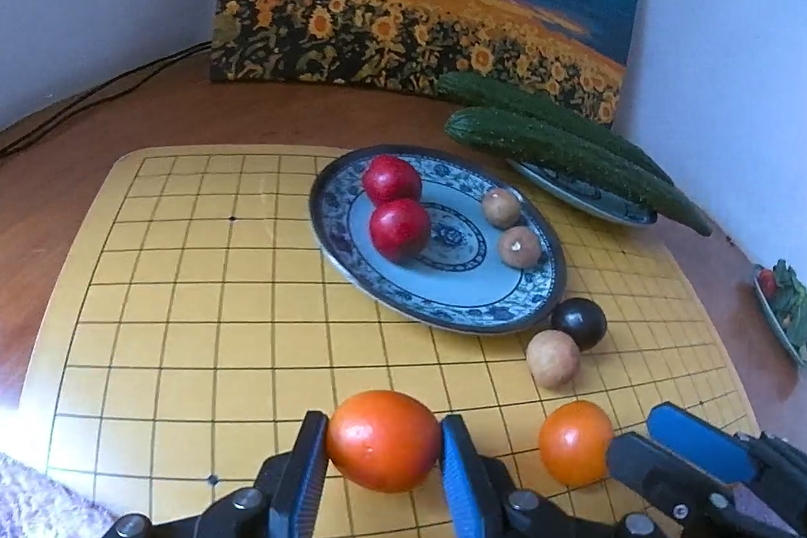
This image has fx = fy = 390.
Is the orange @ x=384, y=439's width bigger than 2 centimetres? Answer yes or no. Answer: Yes
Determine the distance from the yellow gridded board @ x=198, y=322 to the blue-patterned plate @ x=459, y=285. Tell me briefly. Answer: roughly 12.6 centimetres
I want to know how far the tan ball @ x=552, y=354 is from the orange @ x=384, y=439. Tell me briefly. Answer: About 9.6 centimetres.
